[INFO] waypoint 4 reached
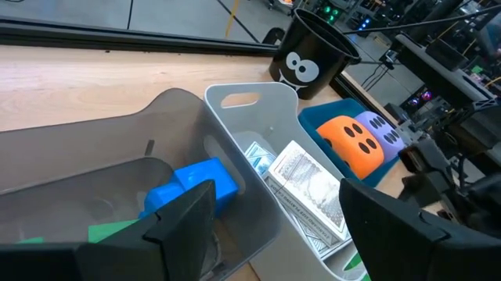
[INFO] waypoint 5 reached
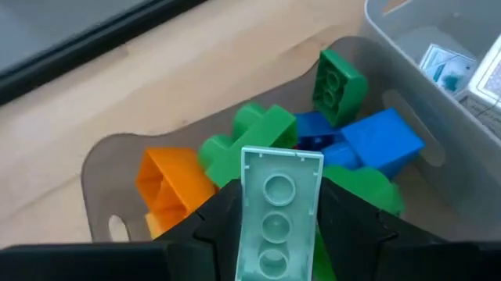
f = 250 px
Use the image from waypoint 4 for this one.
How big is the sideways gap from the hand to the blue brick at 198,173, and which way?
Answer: Left: 0.049 metres
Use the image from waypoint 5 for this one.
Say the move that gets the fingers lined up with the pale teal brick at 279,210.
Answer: Right: 0.000 metres, down: 0.005 metres
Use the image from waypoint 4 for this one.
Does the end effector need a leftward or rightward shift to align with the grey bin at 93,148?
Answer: Left
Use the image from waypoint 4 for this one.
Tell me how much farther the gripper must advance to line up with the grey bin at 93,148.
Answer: 0.087 metres
